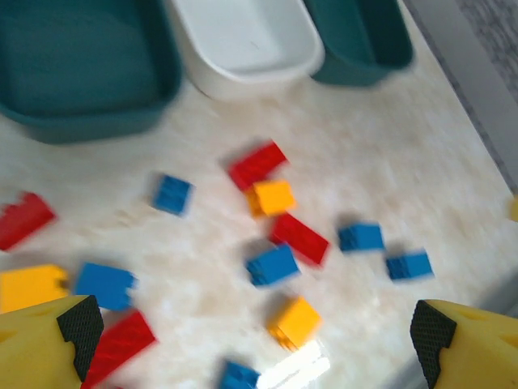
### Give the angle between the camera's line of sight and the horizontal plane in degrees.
61 degrees

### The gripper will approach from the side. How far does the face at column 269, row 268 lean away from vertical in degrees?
88 degrees

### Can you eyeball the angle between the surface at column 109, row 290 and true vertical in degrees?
89 degrees

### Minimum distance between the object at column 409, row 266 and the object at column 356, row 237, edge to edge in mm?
29 mm

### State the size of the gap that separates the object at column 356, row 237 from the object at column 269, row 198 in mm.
73 mm

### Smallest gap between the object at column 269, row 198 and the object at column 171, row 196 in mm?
62 mm

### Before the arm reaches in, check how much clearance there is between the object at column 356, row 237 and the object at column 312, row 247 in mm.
30 mm

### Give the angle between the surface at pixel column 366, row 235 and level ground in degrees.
0 degrees

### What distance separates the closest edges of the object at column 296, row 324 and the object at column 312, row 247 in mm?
40 mm

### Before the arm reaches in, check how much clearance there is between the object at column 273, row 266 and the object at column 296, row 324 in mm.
21 mm

